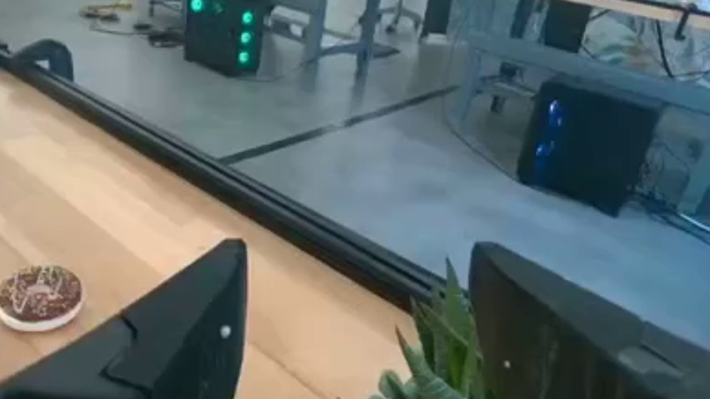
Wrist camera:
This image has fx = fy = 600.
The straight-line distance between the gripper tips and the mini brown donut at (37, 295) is 29.1cm.
